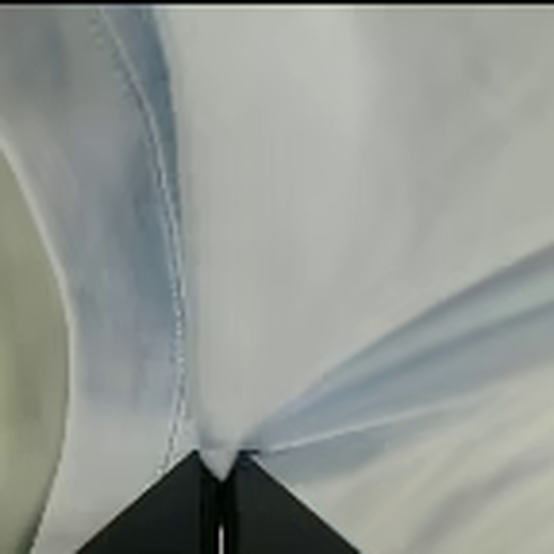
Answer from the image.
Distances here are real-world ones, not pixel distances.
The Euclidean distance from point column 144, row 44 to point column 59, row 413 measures 79 mm.
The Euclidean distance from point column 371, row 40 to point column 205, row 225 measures 46 mm.
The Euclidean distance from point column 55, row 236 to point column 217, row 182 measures 32 mm.
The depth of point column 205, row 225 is 181 mm.
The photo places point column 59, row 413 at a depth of 190 mm.
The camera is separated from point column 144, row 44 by 157 mm.
